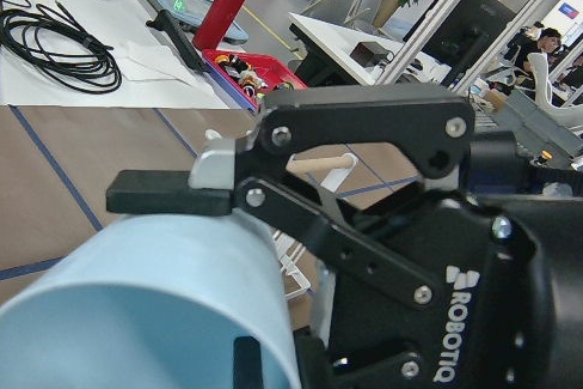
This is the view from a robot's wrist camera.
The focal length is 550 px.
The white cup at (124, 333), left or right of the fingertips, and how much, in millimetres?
53mm to the left
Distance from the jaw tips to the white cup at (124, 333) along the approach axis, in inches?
1.2in
